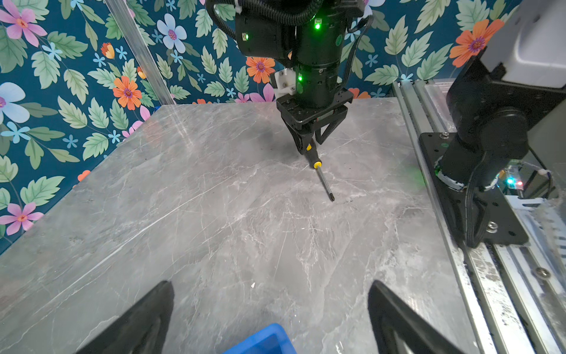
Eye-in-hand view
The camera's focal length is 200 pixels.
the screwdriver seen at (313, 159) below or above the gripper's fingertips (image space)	above
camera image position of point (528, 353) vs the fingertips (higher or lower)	lower
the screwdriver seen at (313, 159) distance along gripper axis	11 in
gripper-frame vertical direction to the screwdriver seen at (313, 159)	down
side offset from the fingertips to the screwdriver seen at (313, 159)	right by 3 in
